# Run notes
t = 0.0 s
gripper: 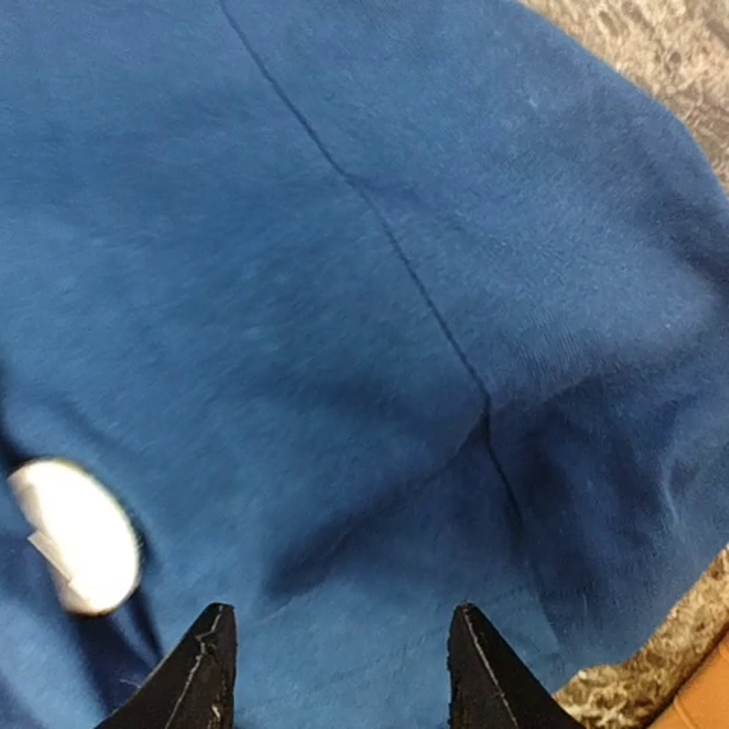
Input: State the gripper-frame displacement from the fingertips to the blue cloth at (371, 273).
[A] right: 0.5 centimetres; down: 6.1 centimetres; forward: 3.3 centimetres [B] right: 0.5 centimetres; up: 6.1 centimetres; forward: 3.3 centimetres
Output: [B] right: 0.5 centimetres; up: 6.1 centimetres; forward: 3.3 centimetres
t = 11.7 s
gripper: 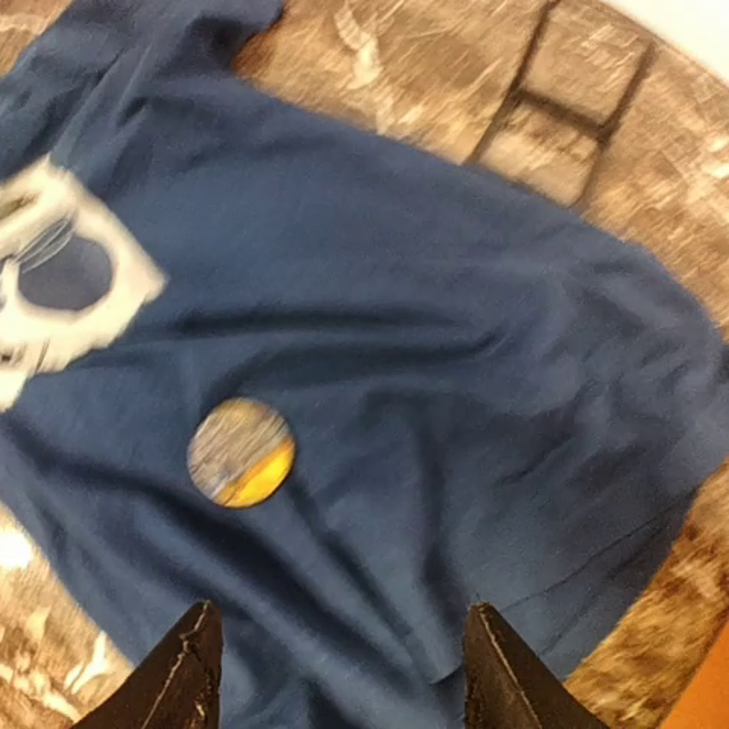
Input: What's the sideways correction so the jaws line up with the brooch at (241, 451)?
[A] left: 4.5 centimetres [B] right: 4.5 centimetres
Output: [A] left: 4.5 centimetres
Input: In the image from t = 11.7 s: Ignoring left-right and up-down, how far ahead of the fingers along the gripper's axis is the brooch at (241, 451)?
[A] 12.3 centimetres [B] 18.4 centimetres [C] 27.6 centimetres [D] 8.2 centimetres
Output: [A] 12.3 centimetres
